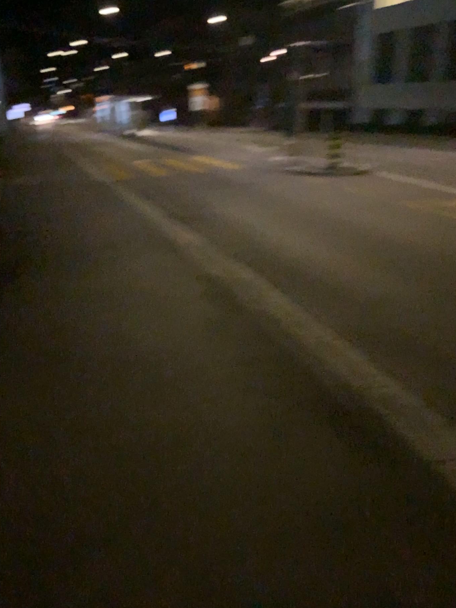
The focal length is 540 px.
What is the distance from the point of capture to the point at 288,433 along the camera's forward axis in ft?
8.91

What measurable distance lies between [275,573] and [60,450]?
1.15 m

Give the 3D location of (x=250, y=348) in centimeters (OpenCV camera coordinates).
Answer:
(16, 31, 375)

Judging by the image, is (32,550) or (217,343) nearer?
(32,550)

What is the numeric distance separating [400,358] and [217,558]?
2.36m

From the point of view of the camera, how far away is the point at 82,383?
3.14 metres

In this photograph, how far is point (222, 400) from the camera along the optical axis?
9.89ft

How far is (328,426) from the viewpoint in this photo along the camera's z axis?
2792 millimetres

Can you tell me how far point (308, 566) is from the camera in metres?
1.91

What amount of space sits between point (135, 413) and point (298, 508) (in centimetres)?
104

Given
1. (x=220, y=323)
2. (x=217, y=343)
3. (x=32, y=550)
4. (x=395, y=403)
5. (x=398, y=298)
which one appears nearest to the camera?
(x=32, y=550)

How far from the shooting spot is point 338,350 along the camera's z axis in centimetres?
385

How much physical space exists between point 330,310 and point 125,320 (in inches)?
68.7

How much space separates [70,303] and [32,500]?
96.1 inches

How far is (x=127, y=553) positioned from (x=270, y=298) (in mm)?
3161

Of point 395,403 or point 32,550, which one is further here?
point 395,403

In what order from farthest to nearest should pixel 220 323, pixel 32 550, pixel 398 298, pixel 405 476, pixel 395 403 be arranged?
1. pixel 398 298
2. pixel 220 323
3. pixel 395 403
4. pixel 405 476
5. pixel 32 550

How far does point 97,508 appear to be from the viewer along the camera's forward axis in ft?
7.03

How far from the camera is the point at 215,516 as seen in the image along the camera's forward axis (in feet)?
7.00

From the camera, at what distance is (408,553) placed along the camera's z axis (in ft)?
6.52

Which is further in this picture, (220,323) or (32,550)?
(220,323)

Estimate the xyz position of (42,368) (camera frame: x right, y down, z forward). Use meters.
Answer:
(-1.14, 0.40, 3.30)

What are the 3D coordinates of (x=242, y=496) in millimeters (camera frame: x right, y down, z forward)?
(62, 801, 2254)
